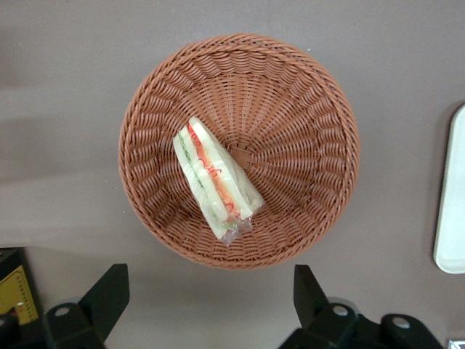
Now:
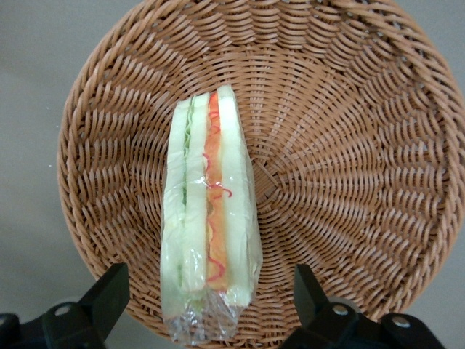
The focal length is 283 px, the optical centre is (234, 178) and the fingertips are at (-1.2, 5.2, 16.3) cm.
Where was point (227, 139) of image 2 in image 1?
[205, 145]
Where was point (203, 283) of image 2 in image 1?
[227, 215]
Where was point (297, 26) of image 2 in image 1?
[243, 62]
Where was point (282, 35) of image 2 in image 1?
[236, 68]
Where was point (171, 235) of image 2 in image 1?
[203, 203]
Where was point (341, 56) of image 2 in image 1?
[274, 73]
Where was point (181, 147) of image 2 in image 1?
[186, 161]
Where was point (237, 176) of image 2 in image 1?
[219, 160]
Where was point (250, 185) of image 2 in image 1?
[231, 161]
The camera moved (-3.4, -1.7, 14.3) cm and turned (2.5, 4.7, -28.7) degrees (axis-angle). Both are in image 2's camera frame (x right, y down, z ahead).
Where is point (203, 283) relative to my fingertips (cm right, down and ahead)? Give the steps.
Same point in image 1: (227, 215)
Lens distortion: small
Corrected for the turn = (227, 215) rotated by (-2.5, -4.7, 28.7) degrees = (184, 214)
Disparity in y = 214 - 283 = -69 px
Pixels from centre = 214 - 178 = 36 px
Depth = (focal length * move down - pixels from centre * move ahead) / disparity = (283 * (-1.7) - 36 * 14.3) / (-69) = (-481.1 - 514.8) / (-69) = -995.9 / (-69) = 14.4 cm
Right of the camera = (x - centre x) * depth / focal length = (203 - 234) * 14.4 / 283 = -1.6 cm
Down from the camera = (y - centre y) * depth / focal length = (283 - 178) * 14.4 / 283 = 5.3 cm
From the fingertips = (right, down, depth) - fingertips = (-1.6, 5.3, 14.4) - (-1.2, 5.2, 16.3) = (-0.4, 0.1, -1.9) cm
Between the fingers? yes
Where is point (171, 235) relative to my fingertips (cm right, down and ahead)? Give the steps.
Same point in image 1: (203, 203)
Lens distortion: small
Corrected for the turn = (203, 203) rotated by (-2.5, -4.7, 28.7) degrees = (169, 191)
Disparity in y = 191 - 235 = -44 px
Pixels from centre = 191 - 178 = 13 px
Depth = (focal length * move down - pixels from centre * move ahead) / disparity = (283 * (-1.7) - 13 * 14.3) / (-44) = (-481.1 - 185.9) / (-44) = -667 / (-44) = 15.2 cm
Right of the camera = (x - centre x) * depth / focal length = (171 - 234) * 15.2 / 283 = -3.4 cm
Down from the camera = (y - centre y) * depth / focal length = (235 - 178) * 15.2 / 283 = 3.1 cm
From the fingertips = (right, down, depth) - fingertips = (-3.4, 3.1, 15.2) - (-1.2, 5.2, 16.3) = (-2.2, -2.1, -1.1) cm
Between the fingers? no
